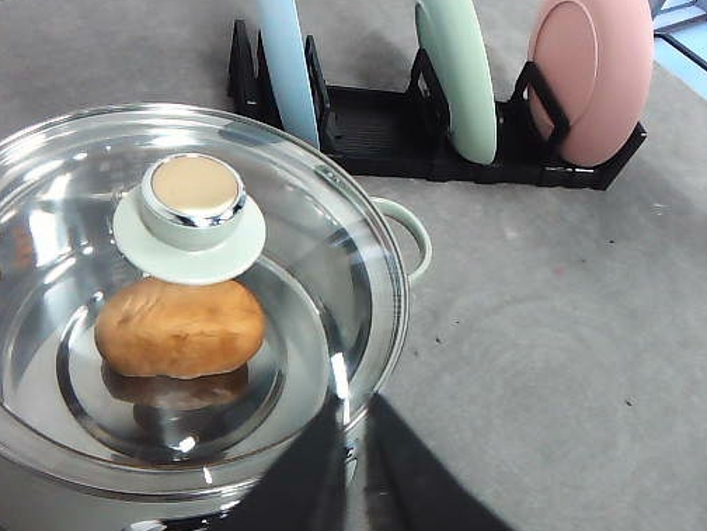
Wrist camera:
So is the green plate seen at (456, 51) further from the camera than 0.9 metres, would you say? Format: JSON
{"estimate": false}
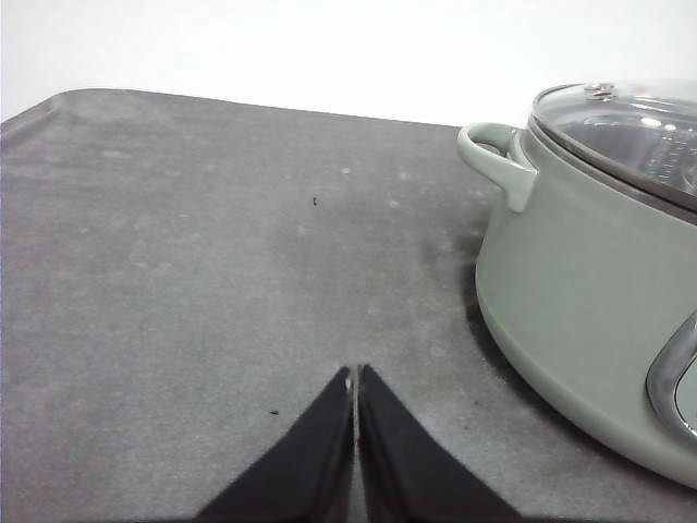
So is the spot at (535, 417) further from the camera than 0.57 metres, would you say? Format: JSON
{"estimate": false}
